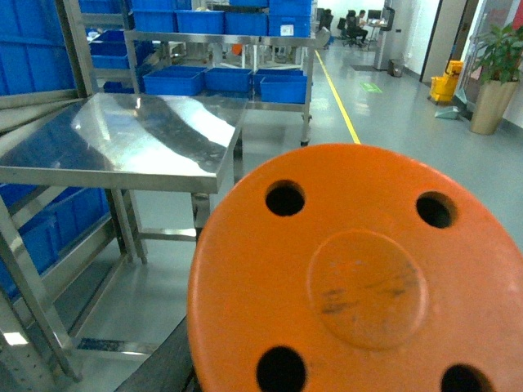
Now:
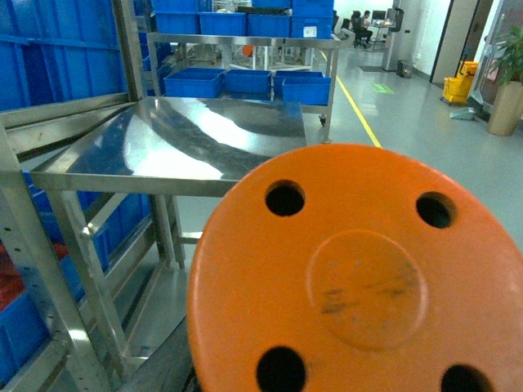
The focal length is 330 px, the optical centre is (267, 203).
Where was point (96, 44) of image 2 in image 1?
[38, 40]
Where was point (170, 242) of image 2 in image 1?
[130, 238]
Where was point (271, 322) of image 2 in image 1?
moved
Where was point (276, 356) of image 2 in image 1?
on the gripper
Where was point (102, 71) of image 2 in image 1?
[47, 67]
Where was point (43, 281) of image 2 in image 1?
out of view
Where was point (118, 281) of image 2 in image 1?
[69, 274]
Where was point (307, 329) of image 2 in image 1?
moved
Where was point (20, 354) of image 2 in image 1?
out of view
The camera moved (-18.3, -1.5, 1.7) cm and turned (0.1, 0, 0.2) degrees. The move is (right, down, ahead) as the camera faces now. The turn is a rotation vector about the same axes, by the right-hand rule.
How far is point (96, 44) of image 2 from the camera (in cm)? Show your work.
Match in image 1: (38, 40)
Lens distortion: small
With the camera's turn undone = (38, 40) rotated by (-0.1, 0, -0.2) degrees = (38, 42)
Parallax in x = 38 − 96 = -58 px
Pixels from centre = 38 − 267 = -229 px
Depth = (focal length × move right − pixels from centre × move ahead) ÷ parallax = (330 × (-18.3) − (-229) × 1.7) ÷ (-58) = (-6039 − (-389.3)) ÷ (-58) = -5649.7 ÷ (-58) = 97.4 cm
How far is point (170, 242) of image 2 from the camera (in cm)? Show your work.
Match in image 1: (130, 238)
Lens distortion: small
With the camera's turn undone = (130, 238) rotated by (-0.1, 0, -0.2) degrees = (130, 239)
Parallax in x = 130 − 170 = -40 px
Pixels from centre = 130 − 267 = -137 px
Depth = (focal length × move right − pixels from centre × move ahead) ÷ parallax = (330 × (-18.3) − (-137) × 1.7) ÷ (-40) = (-6039 − (-232.9)) ÷ (-40) = -5806.1 ÷ (-40) = 145.2 cm
